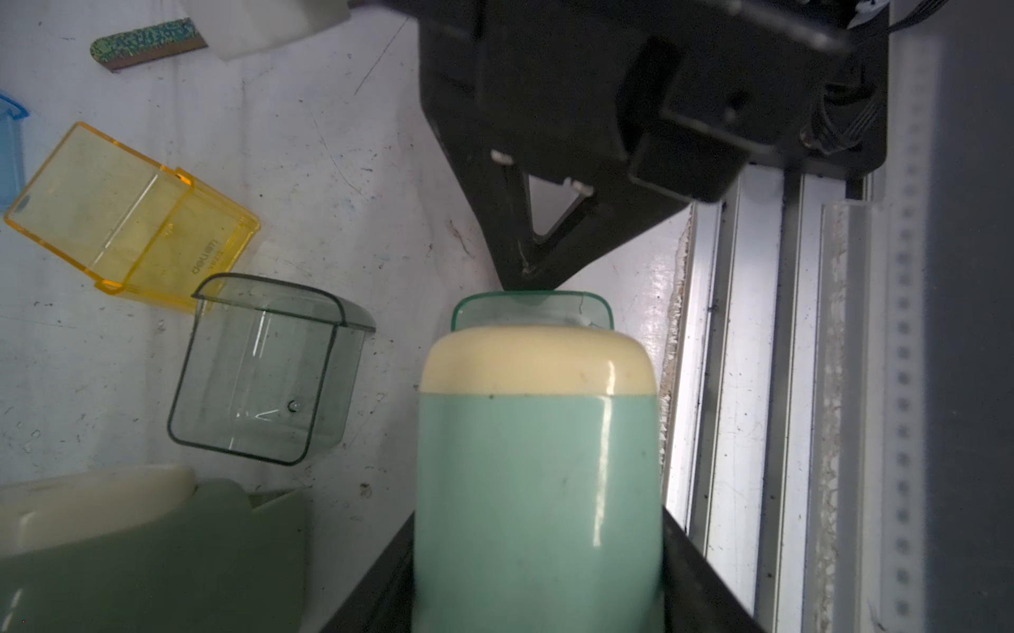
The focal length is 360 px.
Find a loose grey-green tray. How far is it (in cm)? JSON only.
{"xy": [263, 373], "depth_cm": 14.6}
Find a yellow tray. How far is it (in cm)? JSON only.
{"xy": [125, 213], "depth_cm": 15.5}
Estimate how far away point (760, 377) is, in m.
0.15
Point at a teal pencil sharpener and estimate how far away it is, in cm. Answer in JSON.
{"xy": [537, 467], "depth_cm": 6.5}
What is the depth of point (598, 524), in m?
0.07
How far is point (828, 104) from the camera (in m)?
0.15
